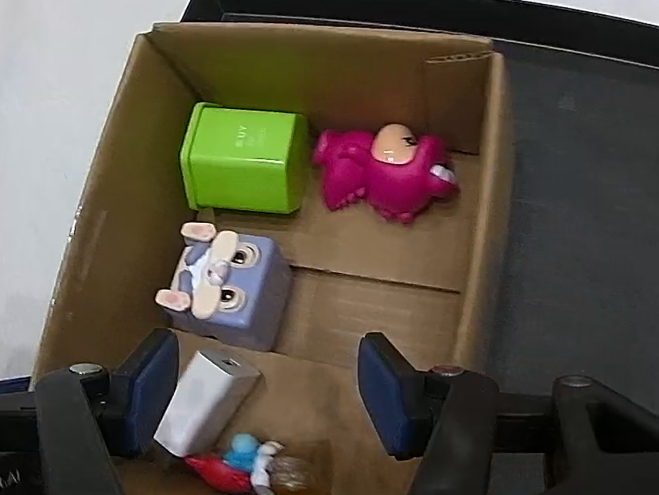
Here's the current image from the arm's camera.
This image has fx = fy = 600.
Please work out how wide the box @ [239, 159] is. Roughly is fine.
About 0.06 meters
